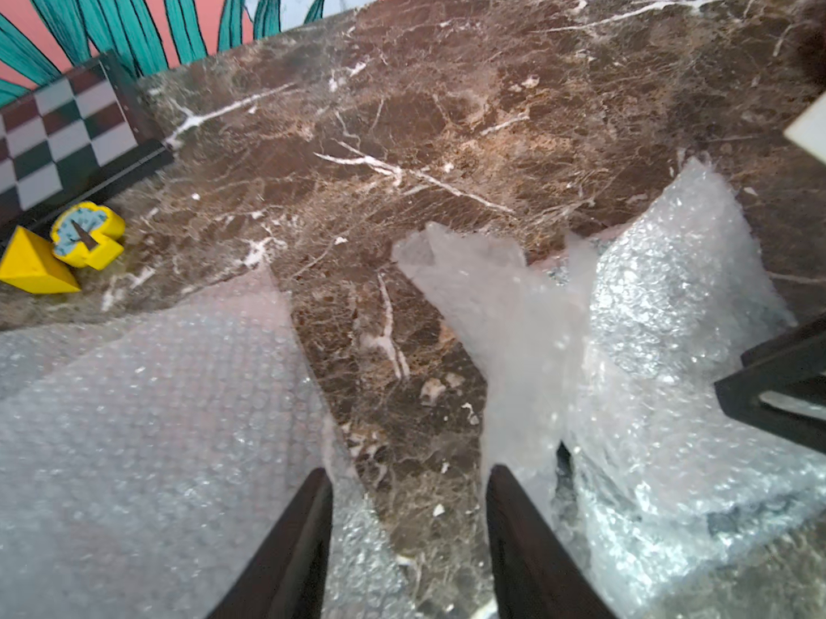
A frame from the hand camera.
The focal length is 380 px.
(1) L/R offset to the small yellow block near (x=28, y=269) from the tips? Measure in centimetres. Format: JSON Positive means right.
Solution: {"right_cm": -27.3}
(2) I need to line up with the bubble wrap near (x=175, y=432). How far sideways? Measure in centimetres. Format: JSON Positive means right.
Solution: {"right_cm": -14.5}
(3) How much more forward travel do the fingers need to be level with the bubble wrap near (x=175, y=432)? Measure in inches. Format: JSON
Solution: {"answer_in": 4.3}
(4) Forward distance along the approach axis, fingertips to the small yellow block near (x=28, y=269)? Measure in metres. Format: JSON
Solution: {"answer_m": 0.183}
